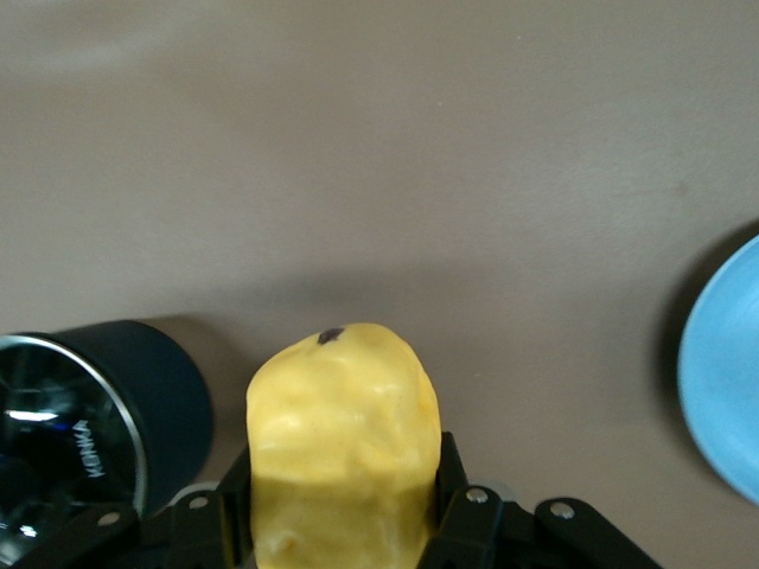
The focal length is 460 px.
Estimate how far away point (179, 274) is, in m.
0.361
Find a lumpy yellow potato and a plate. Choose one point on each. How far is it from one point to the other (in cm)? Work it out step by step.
Lumpy yellow potato: at (344, 415), depth ≈ 11.6 cm
Plate: at (718, 366), depth ≈ 28.6 cm
Difference in the image plane ≈ 22.2 cm
Depth difference = 28.6 − 11.6 = 17.0 cm
Distance = √(difference in the image plane² + depth difference²) = √(22.2² + 17.0²) = 28.0 cm
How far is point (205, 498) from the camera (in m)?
0.113
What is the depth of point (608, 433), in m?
0.308
